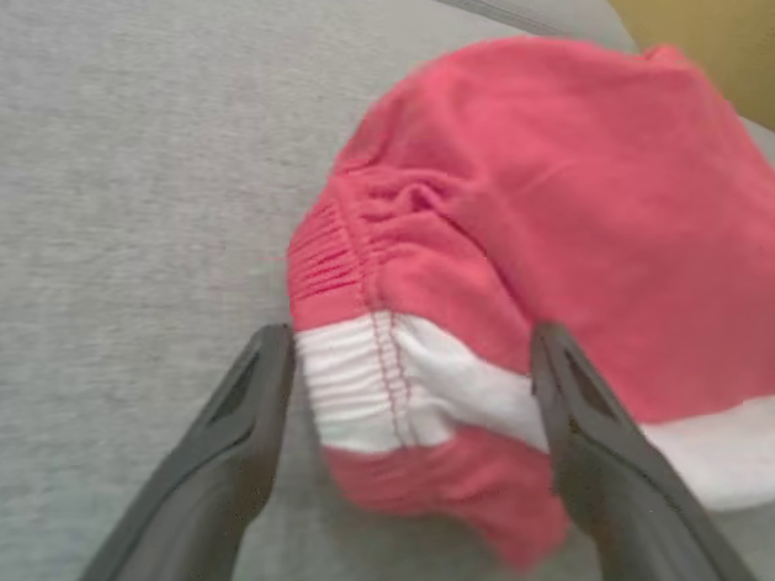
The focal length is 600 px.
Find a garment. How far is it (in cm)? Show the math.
Location: (552, 191)
Endpoints: (416, 73), (732, 507)
Size in the image = √((732 - 416)² + (507 - 73)²) = 537 px
True size ≈ 11.9 cm
Distance = focal length × true size / size in the image = 600 × 11.9 / 537 = 13.3 cm
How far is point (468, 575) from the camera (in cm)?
11.6
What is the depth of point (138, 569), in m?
0.063
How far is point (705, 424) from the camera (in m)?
0.142
